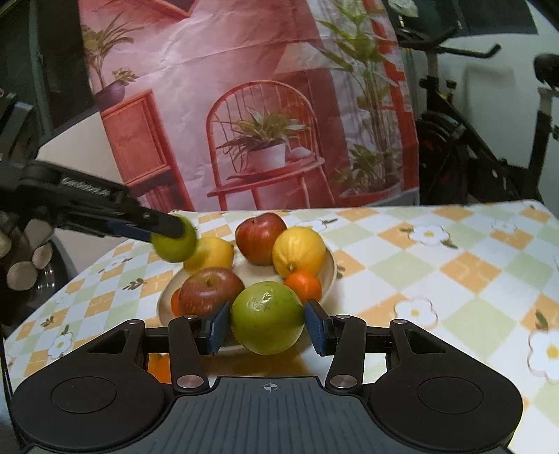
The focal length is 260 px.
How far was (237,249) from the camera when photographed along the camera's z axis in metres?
0.359

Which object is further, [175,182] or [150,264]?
[175,182]

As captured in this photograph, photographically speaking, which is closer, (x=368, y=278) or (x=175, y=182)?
(x=368, y=278)

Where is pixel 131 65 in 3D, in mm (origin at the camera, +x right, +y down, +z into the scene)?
(-465, -614, 645)

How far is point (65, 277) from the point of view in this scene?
1.021 m

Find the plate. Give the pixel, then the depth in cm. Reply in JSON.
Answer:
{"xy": [330, 269], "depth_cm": 25.0}

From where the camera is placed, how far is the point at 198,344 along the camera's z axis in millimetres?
96

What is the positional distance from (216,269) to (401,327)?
0.570ft

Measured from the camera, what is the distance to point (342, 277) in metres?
0.269

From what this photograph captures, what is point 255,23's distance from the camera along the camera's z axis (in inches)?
26.78

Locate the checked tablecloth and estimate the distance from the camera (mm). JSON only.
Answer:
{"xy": [437, 265], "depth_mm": 233}

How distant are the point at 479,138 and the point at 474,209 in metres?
0.789

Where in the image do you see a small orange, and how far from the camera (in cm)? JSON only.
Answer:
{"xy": [303, 285], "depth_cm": 22.2}

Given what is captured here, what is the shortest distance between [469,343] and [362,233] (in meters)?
0.216

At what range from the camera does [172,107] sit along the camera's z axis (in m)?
0.751

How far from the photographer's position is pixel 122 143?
0.749 meters

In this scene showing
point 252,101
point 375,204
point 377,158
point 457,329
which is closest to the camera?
point 457,329

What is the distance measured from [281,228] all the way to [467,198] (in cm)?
115.5

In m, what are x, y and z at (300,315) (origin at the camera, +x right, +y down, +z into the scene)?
(0.018, 0.039, 0.141)

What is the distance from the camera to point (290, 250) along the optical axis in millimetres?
245
